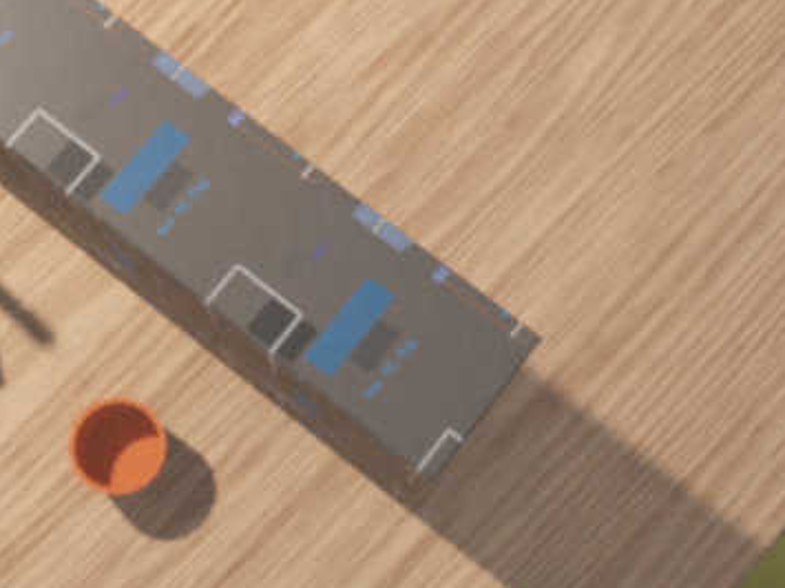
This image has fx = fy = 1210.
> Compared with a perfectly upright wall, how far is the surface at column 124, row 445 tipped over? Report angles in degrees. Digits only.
90
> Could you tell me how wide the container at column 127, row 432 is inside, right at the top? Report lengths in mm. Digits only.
31
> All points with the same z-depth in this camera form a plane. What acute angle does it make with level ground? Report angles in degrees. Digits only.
14
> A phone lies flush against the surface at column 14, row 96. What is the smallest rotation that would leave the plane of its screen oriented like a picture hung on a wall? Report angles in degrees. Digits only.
90
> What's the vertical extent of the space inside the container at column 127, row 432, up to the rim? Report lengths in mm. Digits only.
14
